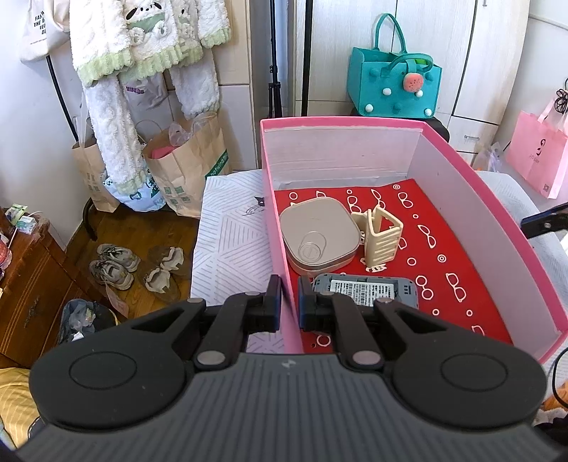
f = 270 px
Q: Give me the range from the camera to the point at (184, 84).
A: 84.2 cm
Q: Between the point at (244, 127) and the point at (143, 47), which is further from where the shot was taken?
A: the point at (244, 127)
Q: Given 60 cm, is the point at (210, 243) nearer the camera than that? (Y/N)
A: Y
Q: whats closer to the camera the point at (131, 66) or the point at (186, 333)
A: the point at (186, 333)
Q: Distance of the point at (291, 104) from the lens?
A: 102.4 cm
